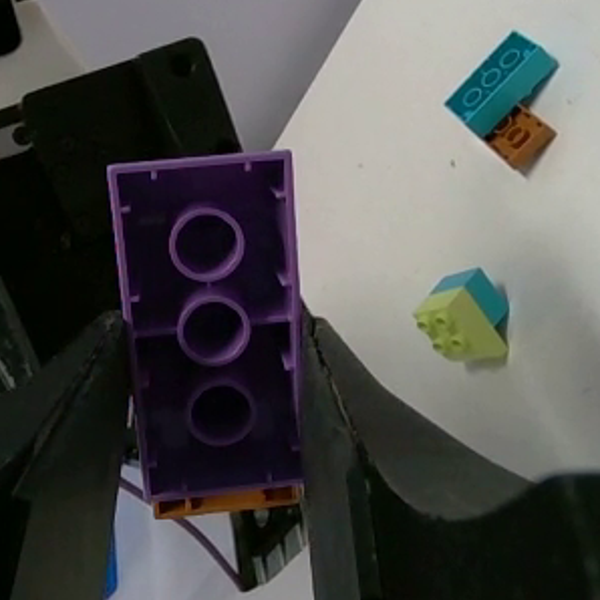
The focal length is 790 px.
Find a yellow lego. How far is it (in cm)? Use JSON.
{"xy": [450, 319], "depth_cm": 45.5}
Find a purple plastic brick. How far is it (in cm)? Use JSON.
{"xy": [204, 228], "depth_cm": 14.1}
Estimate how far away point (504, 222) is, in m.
0.495
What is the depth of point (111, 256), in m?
0.254
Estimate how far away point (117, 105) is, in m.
0.253
